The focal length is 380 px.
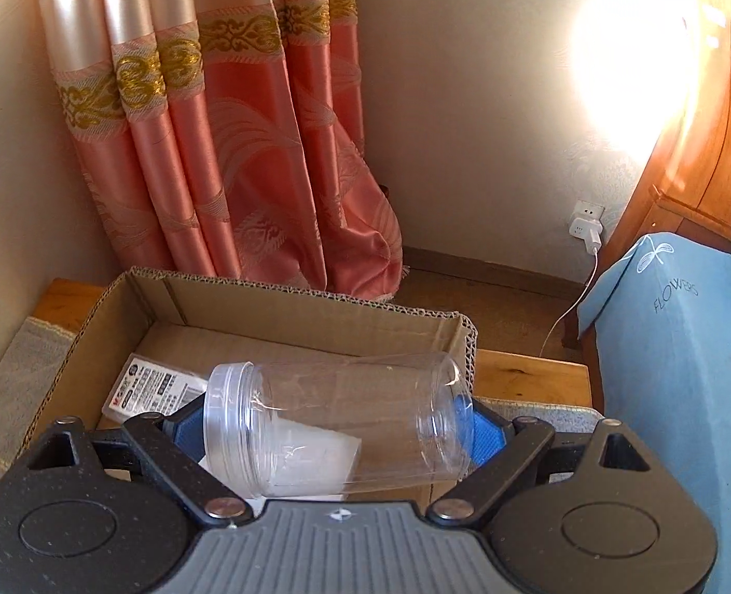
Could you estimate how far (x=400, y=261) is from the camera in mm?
884

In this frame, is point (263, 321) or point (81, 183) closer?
point (263, 321)

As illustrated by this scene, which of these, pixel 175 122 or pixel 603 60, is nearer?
pixel 175 122

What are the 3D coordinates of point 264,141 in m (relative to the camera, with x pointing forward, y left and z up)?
(0.497, 0.138, 0.218)

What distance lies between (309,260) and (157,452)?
630 mm

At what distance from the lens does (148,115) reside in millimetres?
279

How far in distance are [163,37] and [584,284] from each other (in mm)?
1167

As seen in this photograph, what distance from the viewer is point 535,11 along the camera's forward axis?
56.7 cm

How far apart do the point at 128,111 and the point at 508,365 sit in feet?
1.31

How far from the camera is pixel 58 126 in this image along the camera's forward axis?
0.968 ft

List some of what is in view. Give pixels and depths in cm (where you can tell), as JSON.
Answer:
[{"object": "clear plastic jar", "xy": [354, 397]}, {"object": "blue flowered bedcover", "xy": [675, 366]}, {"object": "pink curtain", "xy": [250, 159], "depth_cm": 52.2}, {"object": "box", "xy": [302, 309], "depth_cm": 25.1}, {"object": "wooden headboard", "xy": [706, 148]}]

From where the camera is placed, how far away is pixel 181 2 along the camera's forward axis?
245 millimetres

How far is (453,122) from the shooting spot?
0.79 m

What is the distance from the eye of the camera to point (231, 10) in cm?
34.1

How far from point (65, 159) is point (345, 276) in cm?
55.8

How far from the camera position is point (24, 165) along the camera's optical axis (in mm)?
266

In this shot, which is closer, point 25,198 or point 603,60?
point 25,198

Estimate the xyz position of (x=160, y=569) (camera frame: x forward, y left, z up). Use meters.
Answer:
(0.038, 0.028, -0.038)
